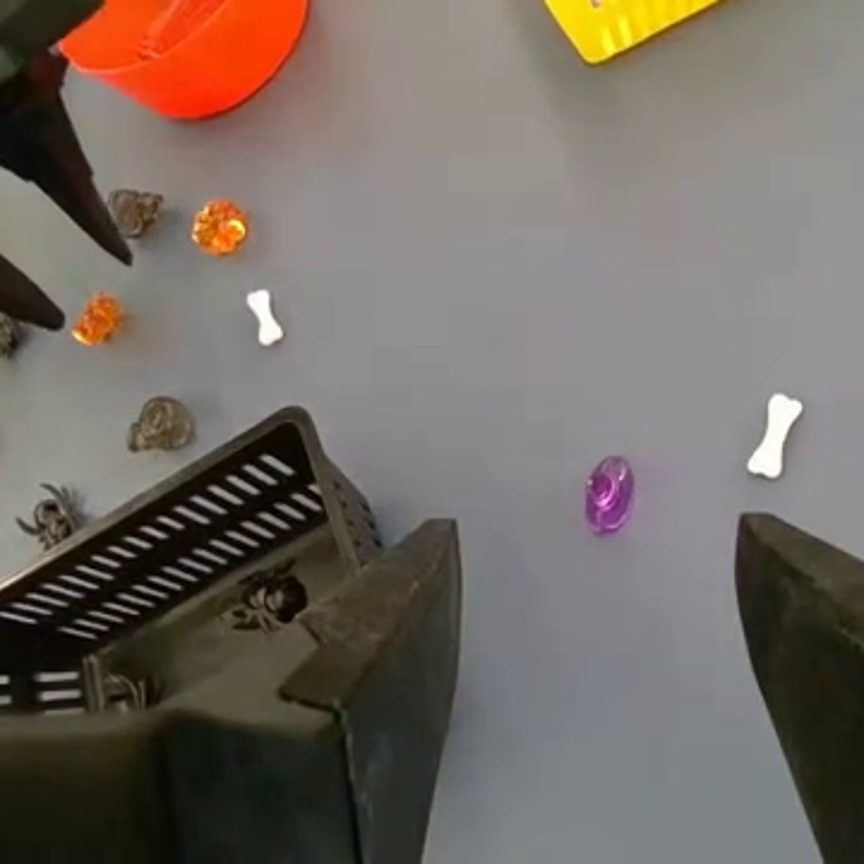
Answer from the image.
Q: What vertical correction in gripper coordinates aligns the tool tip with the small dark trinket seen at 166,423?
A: down 4.9 cm
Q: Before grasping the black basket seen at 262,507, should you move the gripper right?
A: no
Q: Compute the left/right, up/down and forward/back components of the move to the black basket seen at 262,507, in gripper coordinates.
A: left 9.6 cm, down 5.9 cm and forward 13.8 cm
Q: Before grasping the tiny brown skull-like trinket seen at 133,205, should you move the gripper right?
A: no
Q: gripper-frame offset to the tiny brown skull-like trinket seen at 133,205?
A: left 18.7 cm, up 2.8 cm and forward 27.3 cm
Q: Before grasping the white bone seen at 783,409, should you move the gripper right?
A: yes
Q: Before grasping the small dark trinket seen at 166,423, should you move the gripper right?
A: no
